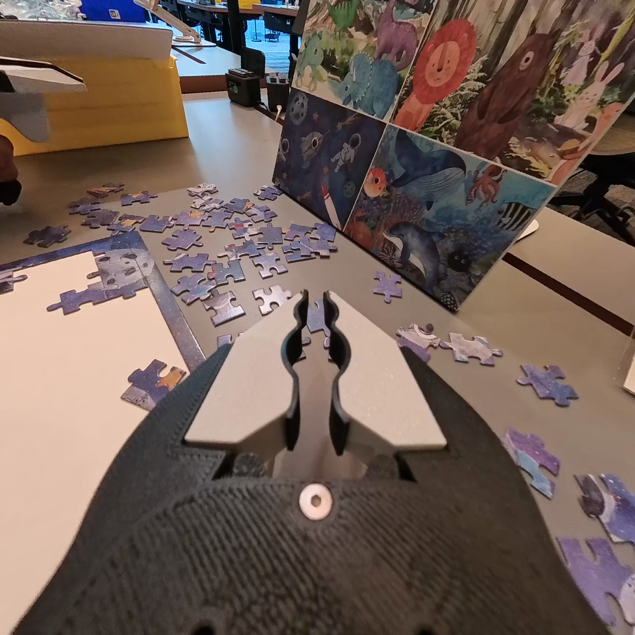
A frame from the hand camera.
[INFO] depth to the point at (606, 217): 1562 millimeters.
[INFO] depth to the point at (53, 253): 259 millimeters.
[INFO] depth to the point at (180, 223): 305 millimeters.
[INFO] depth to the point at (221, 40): 3684 millimeters.
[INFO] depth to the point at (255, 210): 333 millimeters.
